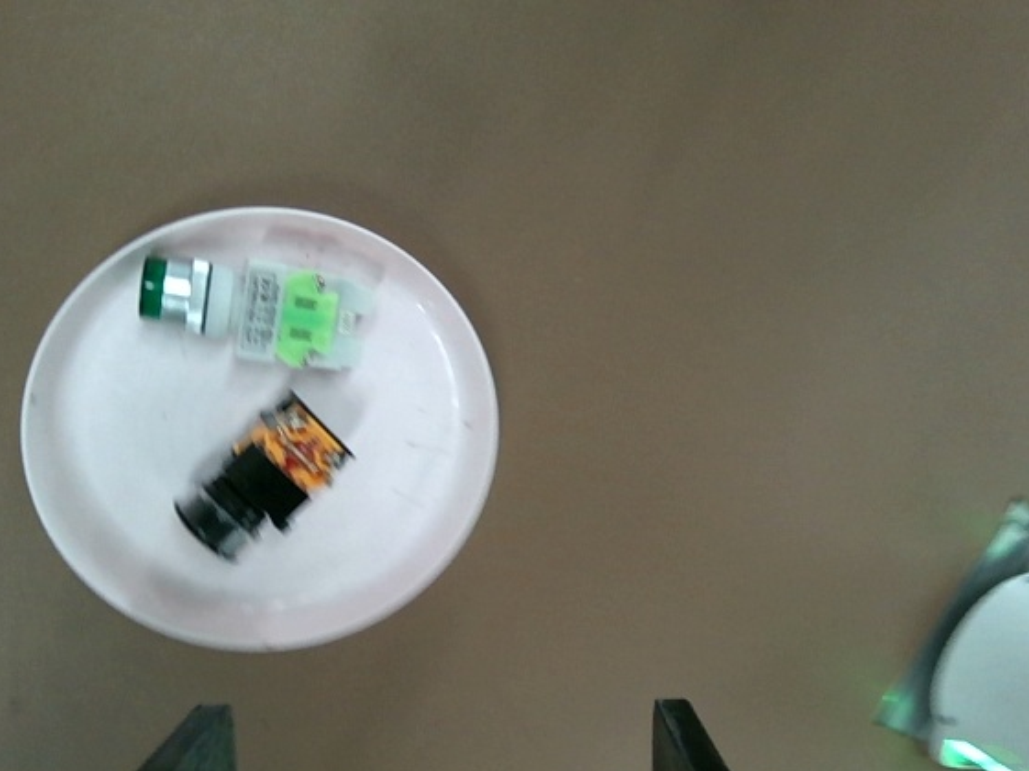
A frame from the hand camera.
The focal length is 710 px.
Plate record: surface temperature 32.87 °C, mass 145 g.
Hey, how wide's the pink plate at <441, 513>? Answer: My estimate is 0.19 metres.
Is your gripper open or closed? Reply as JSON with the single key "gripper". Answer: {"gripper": "open"}
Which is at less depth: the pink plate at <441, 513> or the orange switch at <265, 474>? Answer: The orange switch is nearer the lens.
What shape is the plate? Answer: The plate is round.
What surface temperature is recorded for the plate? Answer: 32.87 °C
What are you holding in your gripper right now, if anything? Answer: Nothing
